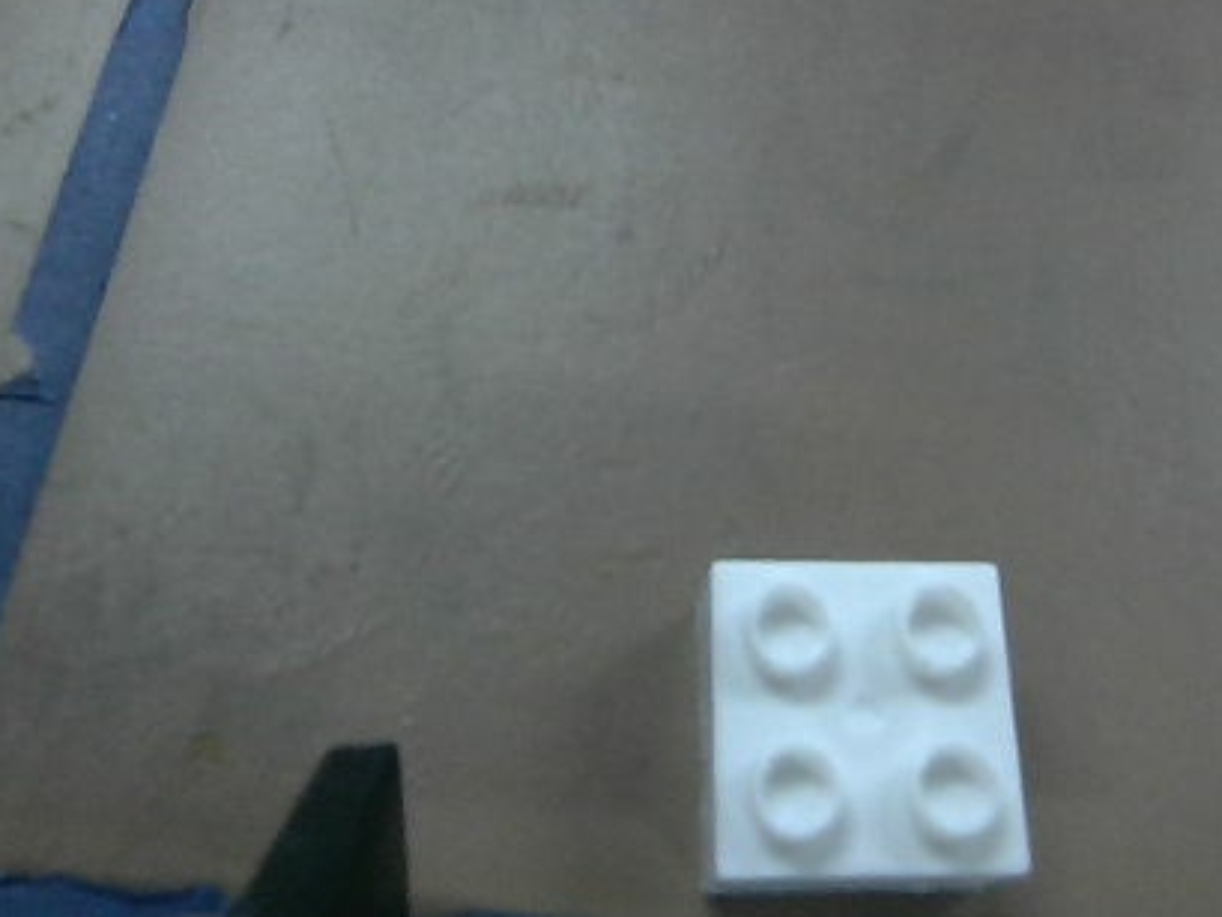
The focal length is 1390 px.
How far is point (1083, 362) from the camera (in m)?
0.186
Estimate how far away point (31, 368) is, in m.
0.174
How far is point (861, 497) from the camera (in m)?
0.176
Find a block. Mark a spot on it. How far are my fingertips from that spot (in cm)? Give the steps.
Where the fingertips would meet: at (816, 772), depth ≈ 16.0 cm
Block: at (864, 751), depth ≈ 14.1 cm
Forward = object depth − fingertip depth = 14.1 − 16.0 = -1.9 cm
Right of the fingertips ≈ 0.4 cm
Down from the fingertips ≈ -0.9 cm
Straight-line distance = √(forward² + right² + down²) = √((-1.9)² + 0.4² + (-0.9)²) = 2.1 cm
